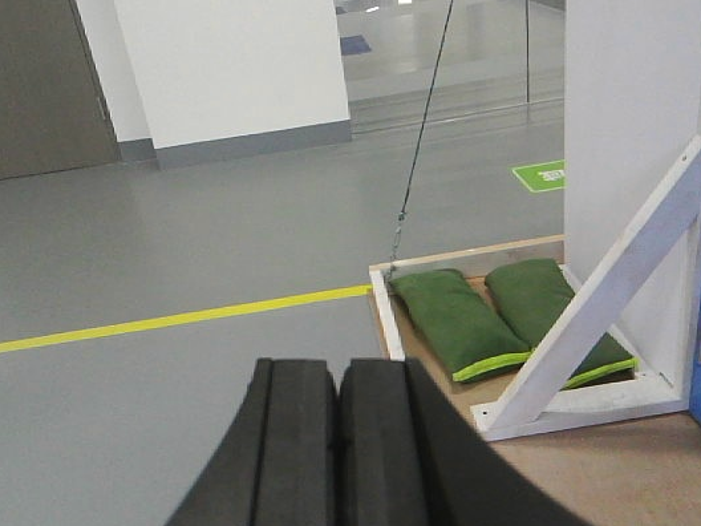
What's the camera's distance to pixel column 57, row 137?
approximately 3.36 m
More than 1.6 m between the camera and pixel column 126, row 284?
yes
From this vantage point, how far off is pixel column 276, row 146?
approximately 3.20 m
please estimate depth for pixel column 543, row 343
approximately 1.25 m
